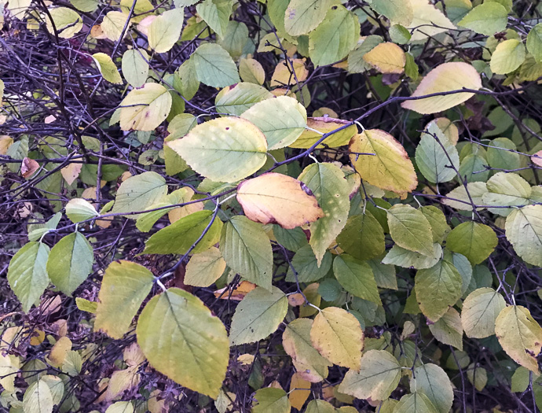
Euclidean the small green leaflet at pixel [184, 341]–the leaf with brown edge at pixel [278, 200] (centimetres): 11.2
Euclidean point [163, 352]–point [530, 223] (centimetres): 37.0
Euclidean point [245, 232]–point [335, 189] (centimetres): 8.5
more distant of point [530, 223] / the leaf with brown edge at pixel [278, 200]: point [530, 223]
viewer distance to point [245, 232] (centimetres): 39.2
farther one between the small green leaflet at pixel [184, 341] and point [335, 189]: point [335, 189]
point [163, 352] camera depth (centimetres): 29.1
